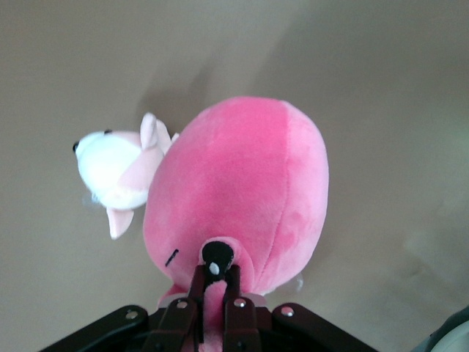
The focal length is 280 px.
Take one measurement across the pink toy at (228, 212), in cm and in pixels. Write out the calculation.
Actual size ≈ 17.4 cm
Opposite edges: (167, 274), (315, 126)
Size in the image = √((315 − 167)² + (274 − 126)²) = 209 px
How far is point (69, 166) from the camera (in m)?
0.509
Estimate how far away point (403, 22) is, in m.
0.441
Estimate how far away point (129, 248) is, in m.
0.571
